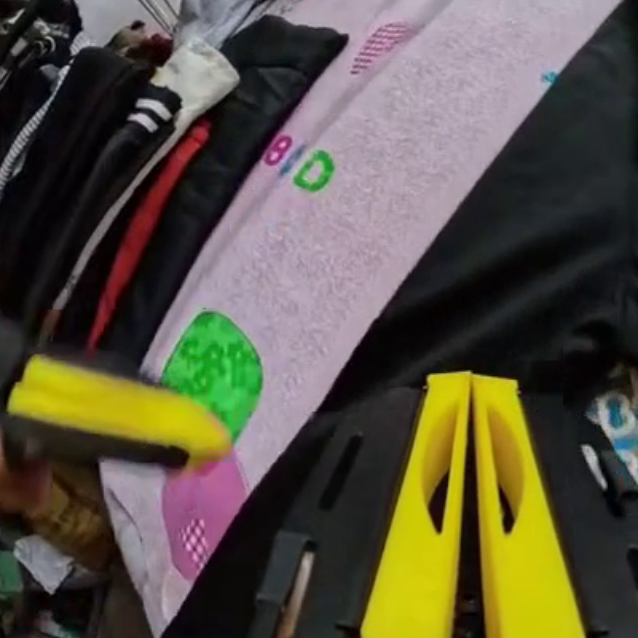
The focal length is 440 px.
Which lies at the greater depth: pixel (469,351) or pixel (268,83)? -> Pixel (268,83).
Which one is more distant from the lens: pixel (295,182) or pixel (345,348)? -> Pixel (295,182).
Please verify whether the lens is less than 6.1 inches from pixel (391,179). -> Nope.
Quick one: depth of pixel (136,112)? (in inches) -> Roughly 19.0 inches.
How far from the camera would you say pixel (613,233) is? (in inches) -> Roughly 7.8 inches.
